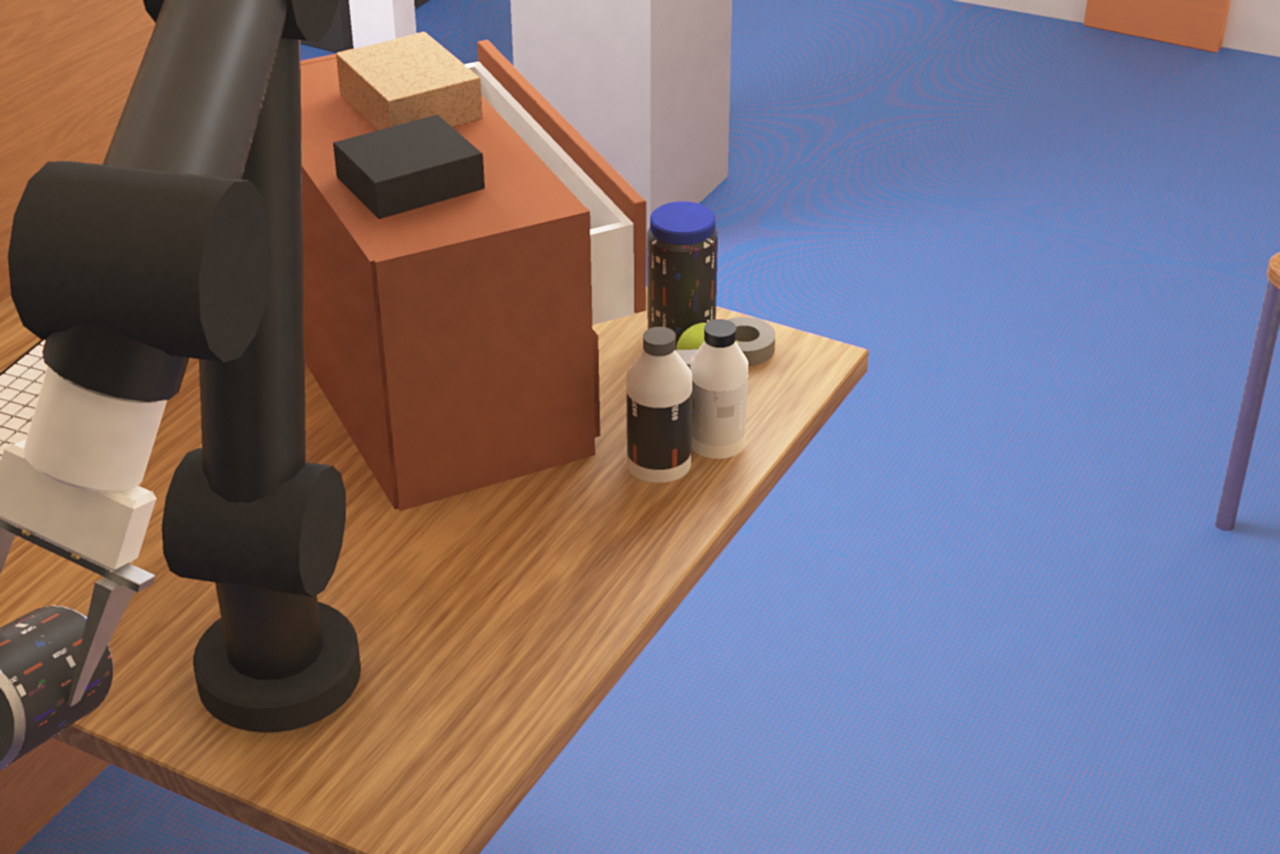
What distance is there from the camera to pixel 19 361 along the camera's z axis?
1982 mm

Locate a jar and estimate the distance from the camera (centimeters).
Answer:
(681, 266), 196.2 centimeters

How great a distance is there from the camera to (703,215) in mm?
1971

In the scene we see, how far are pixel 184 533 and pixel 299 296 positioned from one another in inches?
8.08

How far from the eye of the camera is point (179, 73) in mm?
1180

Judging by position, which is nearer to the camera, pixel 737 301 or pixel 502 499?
pixel 502 499

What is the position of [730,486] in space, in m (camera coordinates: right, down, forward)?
(0.086, 0.056, 1.837)

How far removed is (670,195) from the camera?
11.739 ft

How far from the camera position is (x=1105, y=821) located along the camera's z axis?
2.437m

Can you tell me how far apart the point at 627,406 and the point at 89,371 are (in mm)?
794

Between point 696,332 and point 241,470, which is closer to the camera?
point 241,470

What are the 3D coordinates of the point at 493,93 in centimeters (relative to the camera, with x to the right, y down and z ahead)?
(-15.1, -34.4, 200.3)

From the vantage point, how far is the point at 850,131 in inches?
155.49

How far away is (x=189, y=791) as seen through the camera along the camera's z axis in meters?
1.548

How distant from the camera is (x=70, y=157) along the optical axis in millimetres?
2138

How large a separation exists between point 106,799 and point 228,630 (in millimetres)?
1025

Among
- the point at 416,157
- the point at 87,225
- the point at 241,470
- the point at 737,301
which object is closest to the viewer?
the point at 87,225

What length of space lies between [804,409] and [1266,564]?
1194 mm

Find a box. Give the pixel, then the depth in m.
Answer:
[409,82], 1.831 m
